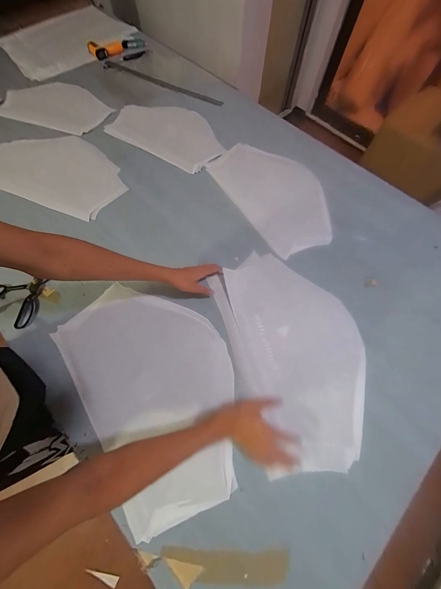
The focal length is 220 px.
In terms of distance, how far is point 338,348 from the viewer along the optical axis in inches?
23.52

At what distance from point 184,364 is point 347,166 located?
3.109ft

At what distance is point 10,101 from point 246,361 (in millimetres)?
1687

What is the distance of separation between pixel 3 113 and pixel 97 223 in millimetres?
932

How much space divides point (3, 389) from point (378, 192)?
1.163 m

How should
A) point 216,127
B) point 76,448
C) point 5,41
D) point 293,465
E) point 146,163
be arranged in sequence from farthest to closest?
point 5,41
point 216,127
point 146,163
point 76,448
point 293,465

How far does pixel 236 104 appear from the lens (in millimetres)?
1029

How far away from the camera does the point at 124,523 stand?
454mm

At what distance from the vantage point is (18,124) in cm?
104.9

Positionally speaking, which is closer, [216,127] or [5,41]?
[216,127]

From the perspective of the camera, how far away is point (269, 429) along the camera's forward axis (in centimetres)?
45.0

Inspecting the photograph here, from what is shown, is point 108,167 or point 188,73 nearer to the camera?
point 108,167

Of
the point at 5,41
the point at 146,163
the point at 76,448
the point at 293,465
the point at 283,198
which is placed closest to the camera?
the point at 293,465

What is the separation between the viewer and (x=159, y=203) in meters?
0.820

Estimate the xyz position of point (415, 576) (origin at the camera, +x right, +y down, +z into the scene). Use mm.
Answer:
(838, 1213, 967)

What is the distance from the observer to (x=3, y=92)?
118.4 centimetres

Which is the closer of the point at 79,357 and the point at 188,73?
the point at 79,357

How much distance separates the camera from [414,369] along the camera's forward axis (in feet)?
1.941

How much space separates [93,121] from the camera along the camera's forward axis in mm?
1048

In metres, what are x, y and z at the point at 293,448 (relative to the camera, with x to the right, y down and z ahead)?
(0.149, 0.315, 0.461)

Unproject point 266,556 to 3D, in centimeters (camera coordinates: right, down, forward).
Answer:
(8.8, 50.7, 43.5)

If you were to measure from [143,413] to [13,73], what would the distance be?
1903 millimetres

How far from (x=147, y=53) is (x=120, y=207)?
1215 mm
